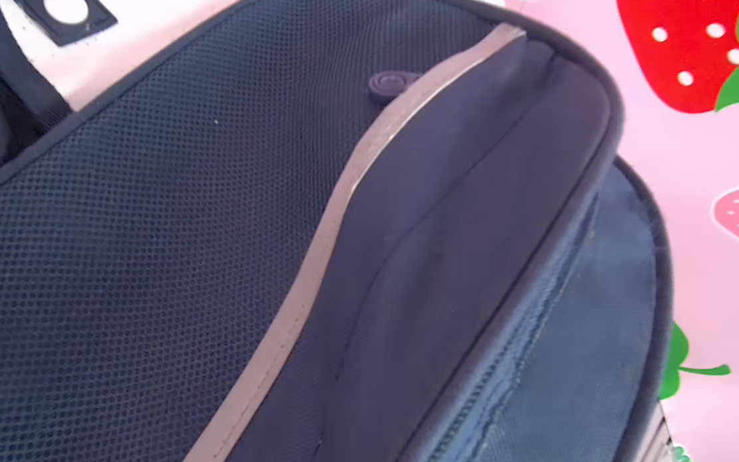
straight-line distance point [261, 10] to the bag @ [138, 281] - 117 mm
distance from camera to the bag @ [138, 281] - 135 mm
point [170, 327] vs point [665, 420] nearer camera - point [170, 327]
point [233, 385] depth (from camera) - 130 mm
